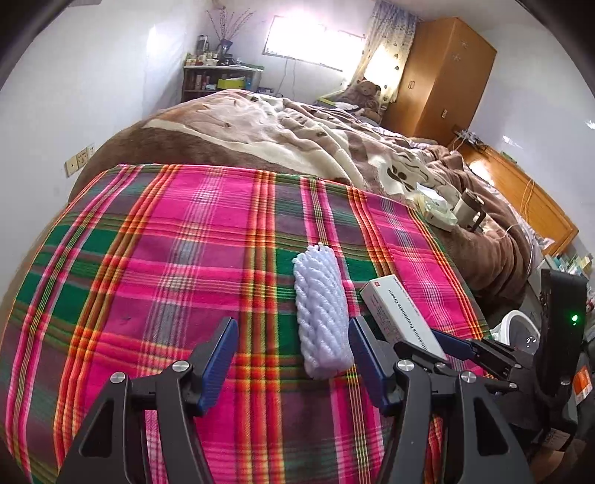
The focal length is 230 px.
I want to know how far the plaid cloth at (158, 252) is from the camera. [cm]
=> 18.4 centimetres
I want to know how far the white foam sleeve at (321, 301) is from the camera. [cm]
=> 16.0 centimetres
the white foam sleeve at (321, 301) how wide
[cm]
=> 3.7 centimetres
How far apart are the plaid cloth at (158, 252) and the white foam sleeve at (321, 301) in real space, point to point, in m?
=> 0.151 metres
